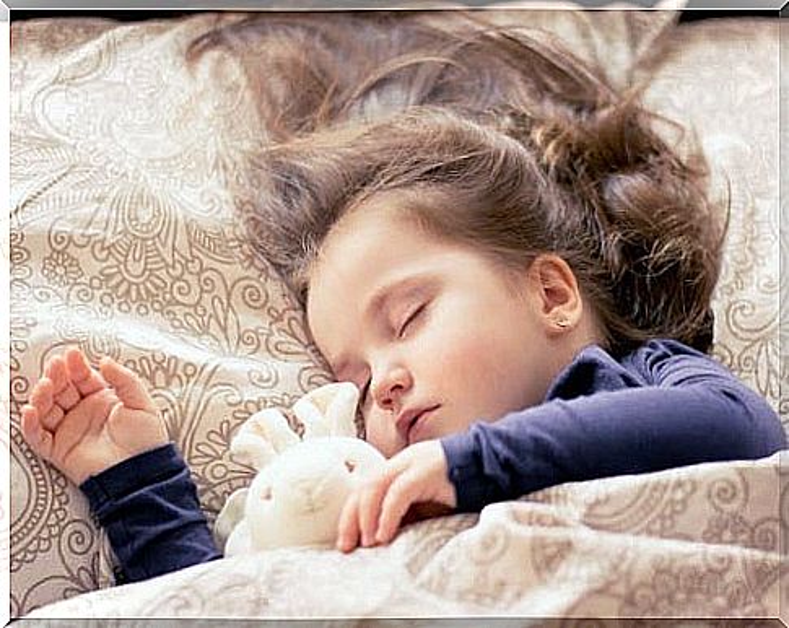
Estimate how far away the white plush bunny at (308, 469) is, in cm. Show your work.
Opposite edges: (327, 384), (327, 548)
Actual span ≈ 7.4 cm
Apparent span = 548 - 384 = 164 px
Focal length ≈ 3030 px
Distance = focal length × actual span / apparent span = 3030 × 7.4 / 164 = 136.7 cm
